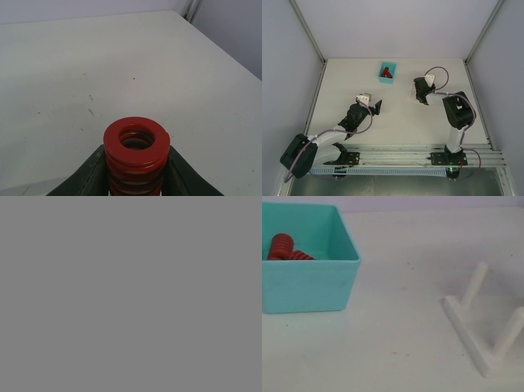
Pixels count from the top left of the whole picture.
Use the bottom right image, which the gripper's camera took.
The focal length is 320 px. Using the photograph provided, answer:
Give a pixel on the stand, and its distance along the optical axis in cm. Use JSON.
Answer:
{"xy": [487, 337], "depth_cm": 36.3}

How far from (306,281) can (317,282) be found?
0.01 meters

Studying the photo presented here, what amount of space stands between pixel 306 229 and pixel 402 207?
10.76 inches

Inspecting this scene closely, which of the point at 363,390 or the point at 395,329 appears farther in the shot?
the point at 395,329

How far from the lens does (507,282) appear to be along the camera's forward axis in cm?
49.6

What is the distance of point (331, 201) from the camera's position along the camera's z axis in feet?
1.85

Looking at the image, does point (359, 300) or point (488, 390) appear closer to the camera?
point (488, 390)

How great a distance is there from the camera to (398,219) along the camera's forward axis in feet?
1.99

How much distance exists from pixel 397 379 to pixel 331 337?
0.08 metres

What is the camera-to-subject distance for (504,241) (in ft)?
2.02

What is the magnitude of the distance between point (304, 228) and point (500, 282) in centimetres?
29.2

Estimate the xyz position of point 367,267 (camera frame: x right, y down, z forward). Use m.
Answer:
(-0.036, -0.038, 0.451)

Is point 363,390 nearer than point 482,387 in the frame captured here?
Yes

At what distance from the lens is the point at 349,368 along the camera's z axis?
0.30 m

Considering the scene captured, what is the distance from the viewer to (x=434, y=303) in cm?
41.2

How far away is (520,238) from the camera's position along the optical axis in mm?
645

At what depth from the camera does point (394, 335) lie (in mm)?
350

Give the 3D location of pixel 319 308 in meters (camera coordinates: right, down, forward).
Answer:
(-0.082, 0.016, 0.348)
